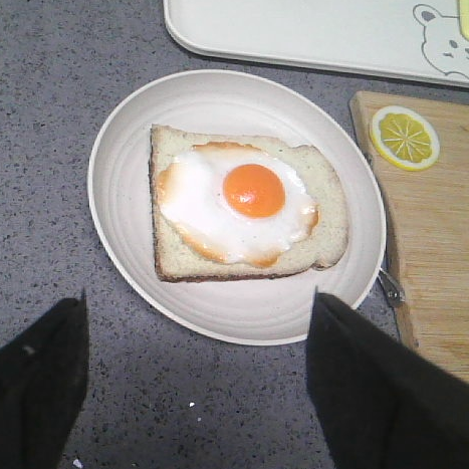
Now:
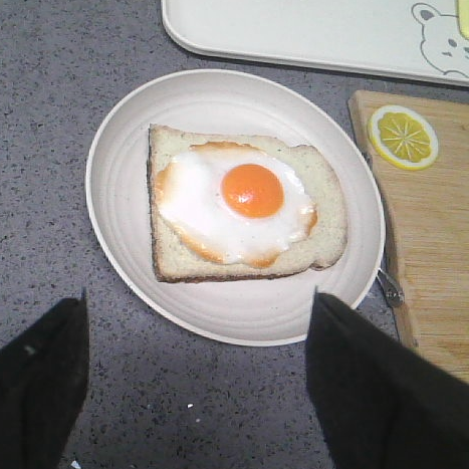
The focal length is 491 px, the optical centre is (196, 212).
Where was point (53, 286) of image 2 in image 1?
[56, 285]
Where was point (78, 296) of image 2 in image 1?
[79, 296]
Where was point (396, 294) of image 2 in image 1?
[397, 294]
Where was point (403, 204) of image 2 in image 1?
[404, 204]
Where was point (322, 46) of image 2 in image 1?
[324, 47]
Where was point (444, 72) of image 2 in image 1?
[445, 73]
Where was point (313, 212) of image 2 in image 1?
[315, 212]
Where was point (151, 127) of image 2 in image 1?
[152, 127]
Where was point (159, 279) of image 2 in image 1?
[160, 279]
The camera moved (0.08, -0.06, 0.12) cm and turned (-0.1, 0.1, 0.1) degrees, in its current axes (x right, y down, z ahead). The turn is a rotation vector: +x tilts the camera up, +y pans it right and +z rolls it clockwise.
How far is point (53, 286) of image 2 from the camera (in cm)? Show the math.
Same point in image 1: (56, 285)
Lens distortion: small
With the camera's turn undone = (56, 285) rotated by (0.1, -0.1, -0.1) degrees = (55, 284)
Disparity in x = 55 − 53 = 2 px, too small to triangulate
Depth ≈ 28.6 cm
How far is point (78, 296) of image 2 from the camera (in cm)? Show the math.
Same point in image 1: (79, 296)
Lens distortion: small
With the camera's turn undone = (79, 296) rotated by (0.1, -0.1, -0.1) degrees = (78, 295)
Disparity in y = 295 − 296 = -1 px, too small to triangulate
Depth ≈ 28.6 cm
